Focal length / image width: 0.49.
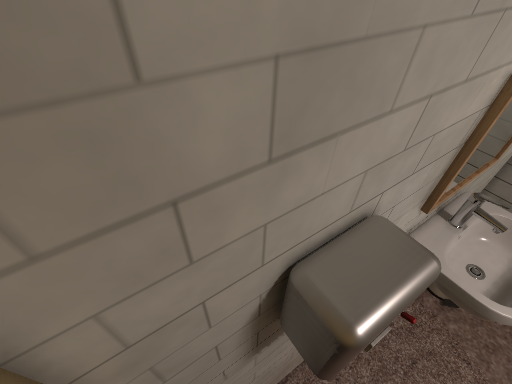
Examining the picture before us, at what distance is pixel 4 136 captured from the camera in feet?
0.429

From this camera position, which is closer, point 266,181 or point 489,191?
point 266,181

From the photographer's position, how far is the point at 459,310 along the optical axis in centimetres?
174.6

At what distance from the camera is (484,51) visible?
1.318ft

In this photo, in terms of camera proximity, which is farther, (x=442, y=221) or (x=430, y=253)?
(x=442, y=221)

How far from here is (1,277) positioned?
173 millimetres

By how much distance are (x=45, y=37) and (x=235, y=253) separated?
10.60 inches

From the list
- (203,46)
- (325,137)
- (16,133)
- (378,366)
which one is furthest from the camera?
(378,366)

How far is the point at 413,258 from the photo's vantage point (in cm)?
46.2

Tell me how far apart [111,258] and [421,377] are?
75.46 inches

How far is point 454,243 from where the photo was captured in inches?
40.56

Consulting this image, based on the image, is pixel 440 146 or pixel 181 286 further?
pixel 440 146

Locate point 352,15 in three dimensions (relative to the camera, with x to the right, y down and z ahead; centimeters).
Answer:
(7.9, -14.4, 21.2)

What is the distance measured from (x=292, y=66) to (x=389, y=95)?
17.5 cm

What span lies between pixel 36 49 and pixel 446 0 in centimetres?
36.2

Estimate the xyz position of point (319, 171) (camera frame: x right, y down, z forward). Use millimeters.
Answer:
(81, -26, 330)

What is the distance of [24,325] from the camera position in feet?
0.682

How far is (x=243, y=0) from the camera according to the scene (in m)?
0.157

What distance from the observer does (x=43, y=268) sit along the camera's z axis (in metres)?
0.187

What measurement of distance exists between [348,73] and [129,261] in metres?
0.269

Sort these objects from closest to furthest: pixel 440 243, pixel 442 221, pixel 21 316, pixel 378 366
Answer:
1. pixel 21 316
2. pixel 440 243
3. pixel 442 221
4. pixel 378 366

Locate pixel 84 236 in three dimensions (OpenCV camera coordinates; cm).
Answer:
(-12.6, 3.3, 19.1)

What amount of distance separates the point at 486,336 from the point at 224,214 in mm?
2195
